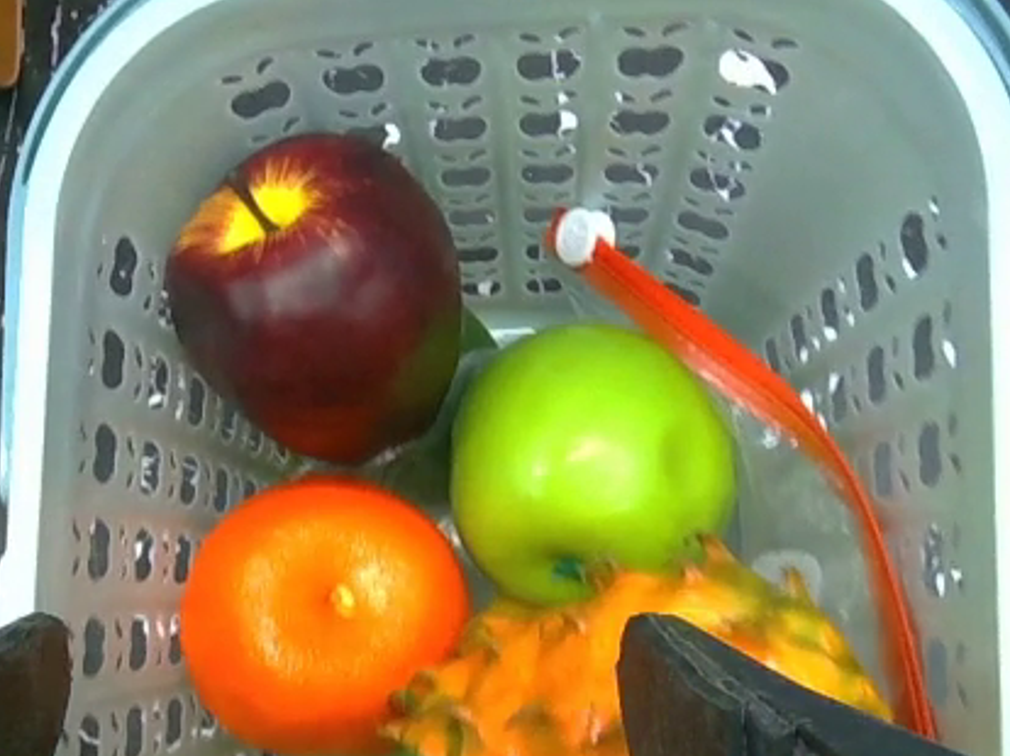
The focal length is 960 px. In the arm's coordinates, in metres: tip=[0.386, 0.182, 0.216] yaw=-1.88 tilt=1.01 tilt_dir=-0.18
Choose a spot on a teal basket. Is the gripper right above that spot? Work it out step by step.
Teal basket: at (81, 418)
Where the gripper would land: (428, 634)
Offset right in the image ≈ -0.071 m
Offset up in the image ≈ 0.048 m
Image right, in the arm's axes = (cos(yaw), sin(yaw)) = (cos(-1.88), sin(-1.88)) = (-0.304, -0.953)
Image up, in the arm's axes = (-sin(yaw), cos(yaw)) = (0.953, -0.304)
Move = offset right × image right + offset up × image up = -0.071 × (-0.304, -0.953) + 0.048 × (0.953, -0.304) = (0.067, 0.053) m
Goal = tip + move = (0.386, 0.182) + (0.067, 0.053) = (0.453, 0.235) m
Distance to move = √(0.067² + 0.053²) = 0.085 m
Lined up (within 0.02 m)? 0.085 ≥ 0.02, so no
